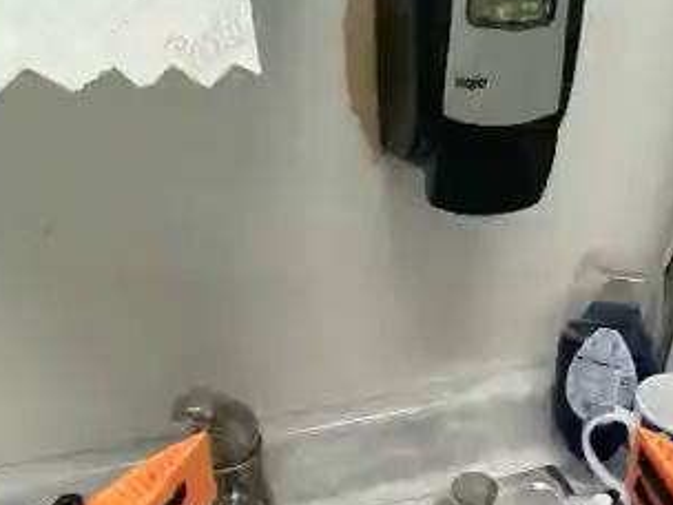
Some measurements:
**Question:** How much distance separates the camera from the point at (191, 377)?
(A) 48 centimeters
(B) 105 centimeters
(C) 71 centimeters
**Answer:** A

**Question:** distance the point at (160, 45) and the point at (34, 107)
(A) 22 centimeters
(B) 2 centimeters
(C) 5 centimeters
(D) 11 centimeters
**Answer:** A

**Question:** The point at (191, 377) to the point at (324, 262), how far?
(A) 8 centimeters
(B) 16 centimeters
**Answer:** B

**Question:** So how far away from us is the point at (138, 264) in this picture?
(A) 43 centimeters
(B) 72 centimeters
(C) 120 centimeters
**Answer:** A

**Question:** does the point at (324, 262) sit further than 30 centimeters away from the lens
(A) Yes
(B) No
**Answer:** A

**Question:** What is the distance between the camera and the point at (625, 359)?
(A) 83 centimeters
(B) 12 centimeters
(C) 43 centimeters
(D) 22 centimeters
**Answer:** C

